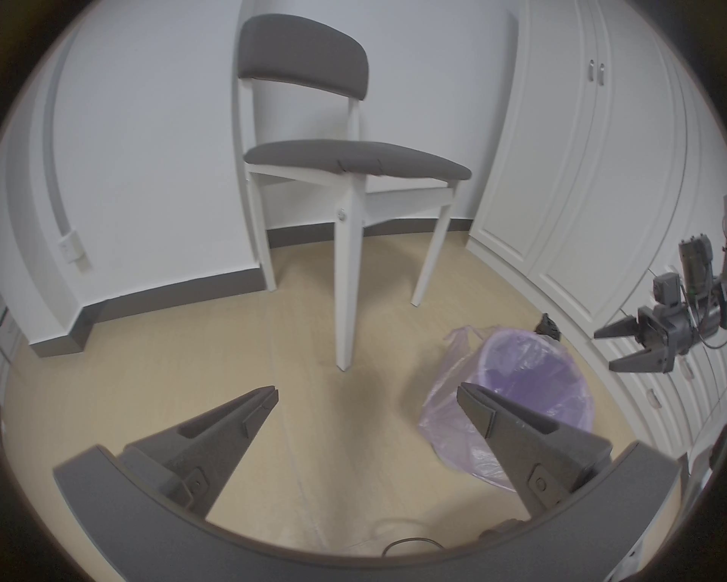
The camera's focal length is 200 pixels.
Quick one: depth of the surface at (469, 124)? Reply in plain English.
Answer:
It's roughly 75.0cm from the lens.
closer one? the surface at (481, 313) / the surface at (496, 409)
Reply in plain English.
Answer:
The surface at (496, 409) is in front.
The surface at (362, 291) or the surface at (195, 179), which one's closer? Reply in plain English.
Answer:
It's the surface at (195, 179).
how far away is the surface at (530, 345) from the camera in this shot
Reply in plain English.
Answer:
27.1cm from the camera.
How far away does the surface at (226, 223) sit from the point where this was shot? Reply in plain English.
Answer:
About 45.0cm.
Checking: how far is the surface at (530, 345) from the surface at (481, 313)? Reply in plain English.
Answer:
Roughly 41.2cm.
